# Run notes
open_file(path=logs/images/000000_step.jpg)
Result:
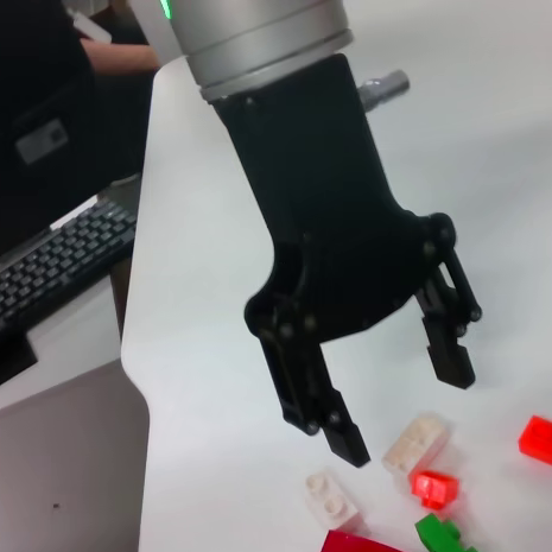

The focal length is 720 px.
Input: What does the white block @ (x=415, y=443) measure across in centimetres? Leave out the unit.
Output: 1.7
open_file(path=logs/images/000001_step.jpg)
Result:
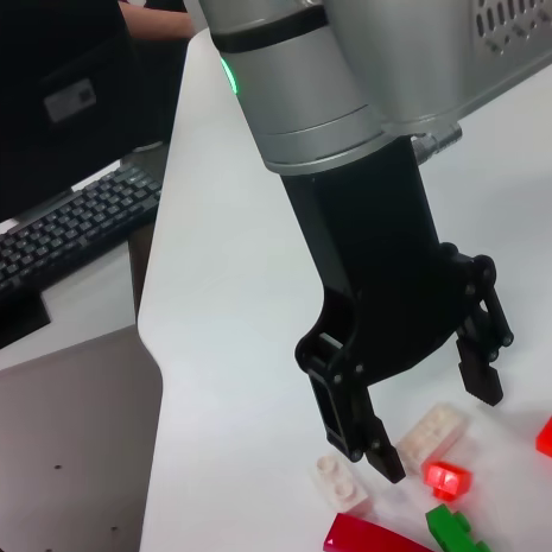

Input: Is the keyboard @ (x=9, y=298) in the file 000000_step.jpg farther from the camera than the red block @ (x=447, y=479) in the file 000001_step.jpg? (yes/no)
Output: yes
